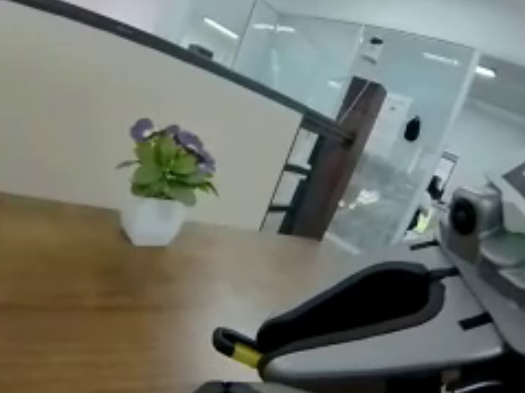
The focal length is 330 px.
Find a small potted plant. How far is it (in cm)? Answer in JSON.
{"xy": [174, 170], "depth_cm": 34.7}
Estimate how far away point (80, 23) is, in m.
0.484
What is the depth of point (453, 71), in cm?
258.8
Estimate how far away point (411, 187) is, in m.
2.967
